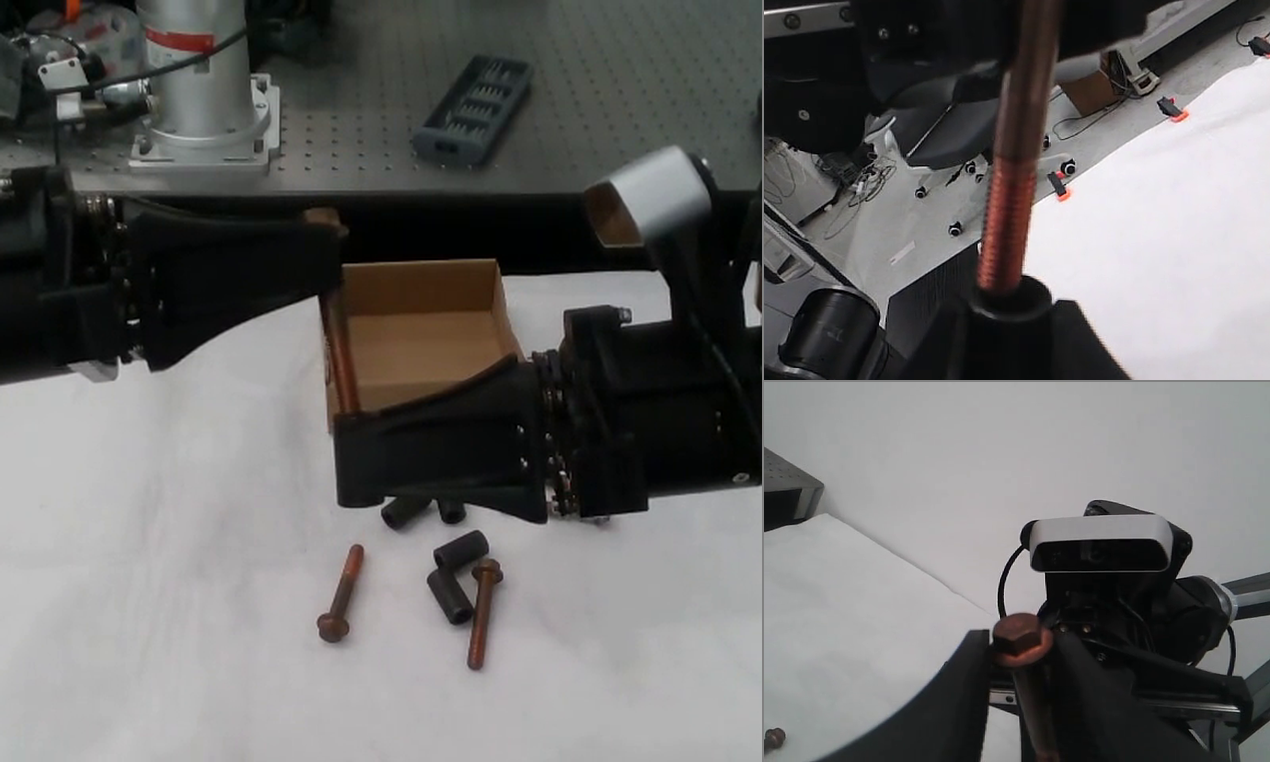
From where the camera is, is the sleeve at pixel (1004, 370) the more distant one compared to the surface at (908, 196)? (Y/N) N.
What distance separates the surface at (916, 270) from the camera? Maybe 8.0 ft.
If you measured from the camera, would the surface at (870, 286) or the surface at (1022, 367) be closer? The surface at (1022, 367) is closer.
